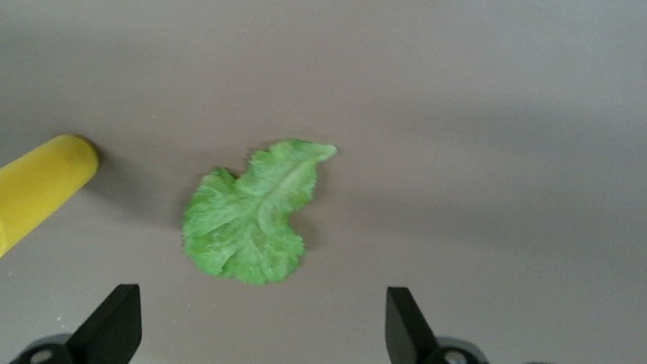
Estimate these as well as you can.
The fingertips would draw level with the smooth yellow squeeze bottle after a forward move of 0.117 m.
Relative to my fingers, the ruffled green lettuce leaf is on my left.
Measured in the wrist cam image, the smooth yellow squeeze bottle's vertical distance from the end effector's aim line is 0.007 m up.
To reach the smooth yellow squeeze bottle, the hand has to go left.
